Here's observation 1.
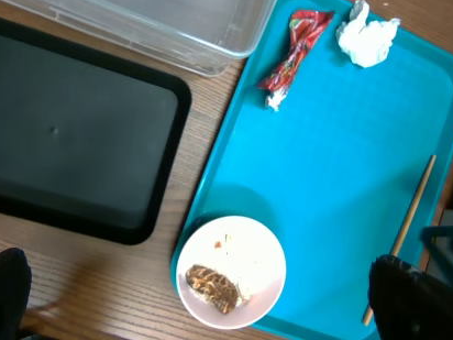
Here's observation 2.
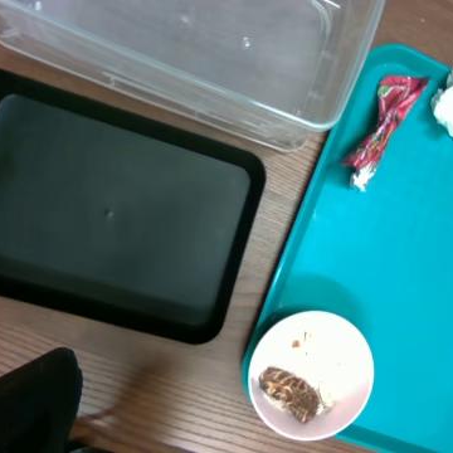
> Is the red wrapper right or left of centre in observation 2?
right
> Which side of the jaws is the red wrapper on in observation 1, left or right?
right
